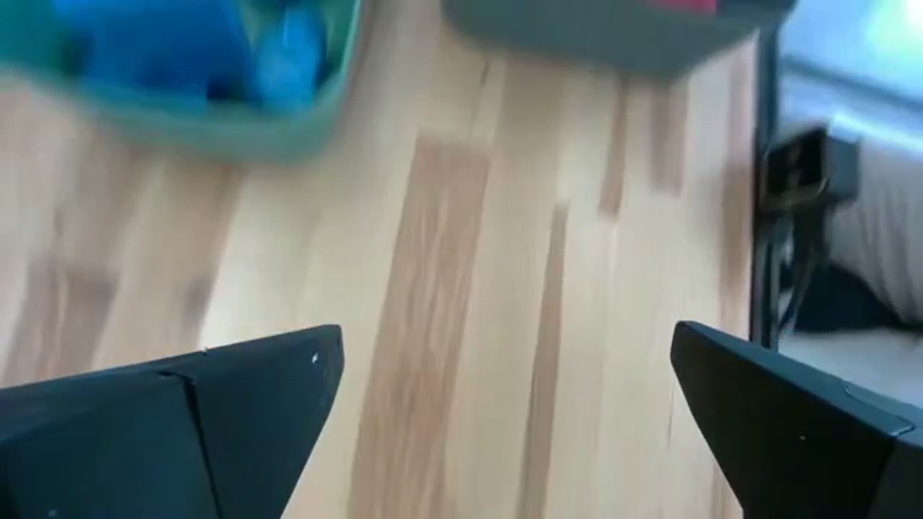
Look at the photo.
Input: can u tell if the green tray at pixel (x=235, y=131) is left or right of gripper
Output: Left.
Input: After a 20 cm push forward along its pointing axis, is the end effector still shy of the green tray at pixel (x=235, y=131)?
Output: No.
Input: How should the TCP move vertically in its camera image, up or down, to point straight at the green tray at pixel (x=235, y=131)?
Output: Up.
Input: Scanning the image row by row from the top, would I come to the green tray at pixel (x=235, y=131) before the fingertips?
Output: Yes.
